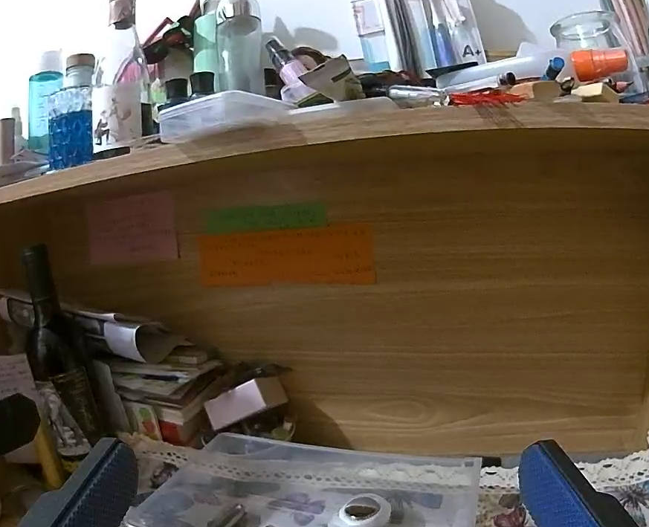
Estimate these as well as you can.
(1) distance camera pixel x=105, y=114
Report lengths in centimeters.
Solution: Looks like 33.2 cm.
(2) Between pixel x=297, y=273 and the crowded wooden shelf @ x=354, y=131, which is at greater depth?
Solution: That's pixel x=297, y=273.
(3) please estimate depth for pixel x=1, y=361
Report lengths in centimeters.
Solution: It's roughly 44.6 cm from the lens.
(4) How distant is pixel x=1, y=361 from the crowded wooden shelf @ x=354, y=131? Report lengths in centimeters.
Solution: My estimate is 48.6 cm.
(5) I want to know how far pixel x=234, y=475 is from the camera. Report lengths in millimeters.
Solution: 446 mm, roughly.
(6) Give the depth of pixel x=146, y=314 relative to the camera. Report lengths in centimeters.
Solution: About 57.7 cm from the camera.
